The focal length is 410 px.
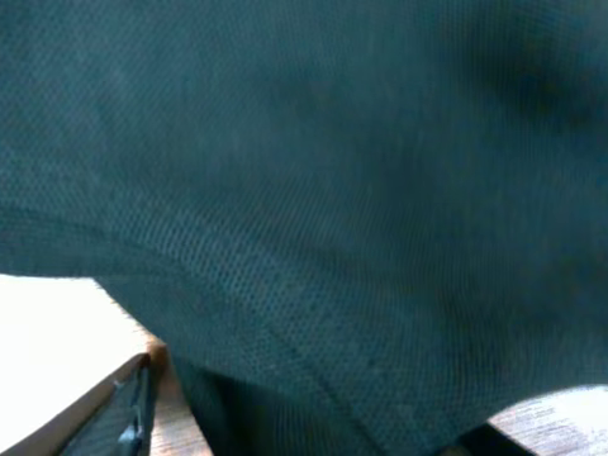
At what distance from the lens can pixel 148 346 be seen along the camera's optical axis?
9.6 centimetres

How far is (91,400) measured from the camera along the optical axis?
0.067 meters

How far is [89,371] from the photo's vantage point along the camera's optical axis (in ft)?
0.310

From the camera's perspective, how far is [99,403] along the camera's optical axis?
0.219 feet

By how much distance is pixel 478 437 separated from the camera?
0.061 meters

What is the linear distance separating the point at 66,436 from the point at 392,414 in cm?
4.9

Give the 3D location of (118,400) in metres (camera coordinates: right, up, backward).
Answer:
(-0.033, -0.031, -0.071)

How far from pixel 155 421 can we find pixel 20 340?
3.7 centimetres

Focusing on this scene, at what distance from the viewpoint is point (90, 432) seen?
0.200ft

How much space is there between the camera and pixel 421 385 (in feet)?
0.220

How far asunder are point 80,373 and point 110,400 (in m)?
0.033

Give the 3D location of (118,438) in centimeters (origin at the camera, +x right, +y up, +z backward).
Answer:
(-3.4, -3.8, -7.2)

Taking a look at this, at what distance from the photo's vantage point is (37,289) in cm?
9.1

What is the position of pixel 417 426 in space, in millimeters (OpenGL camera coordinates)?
(17, -30, -64)

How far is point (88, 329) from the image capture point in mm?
94
